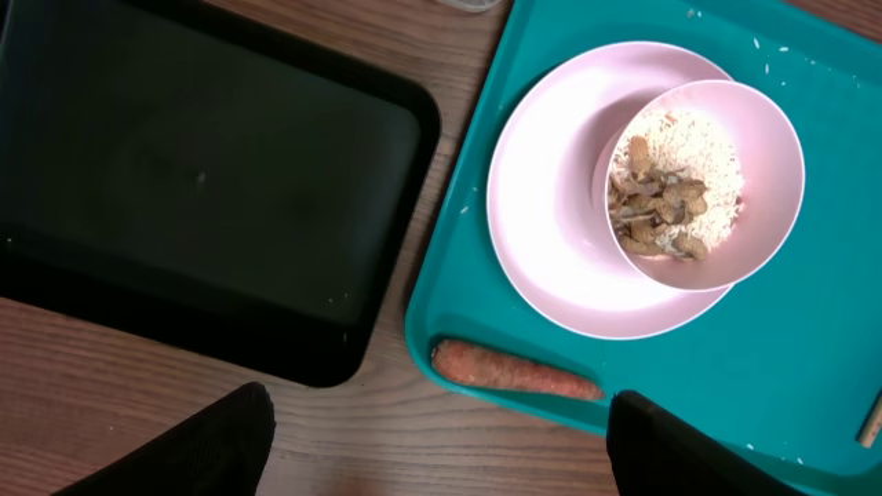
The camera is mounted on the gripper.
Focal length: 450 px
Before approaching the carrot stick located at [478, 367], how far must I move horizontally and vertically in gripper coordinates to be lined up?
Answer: right by 23 mm; down by 121 mm
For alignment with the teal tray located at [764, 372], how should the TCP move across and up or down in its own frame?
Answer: right by 241 mm; down by 156 mm
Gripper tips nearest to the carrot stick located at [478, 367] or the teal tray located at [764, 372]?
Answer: carrot stick
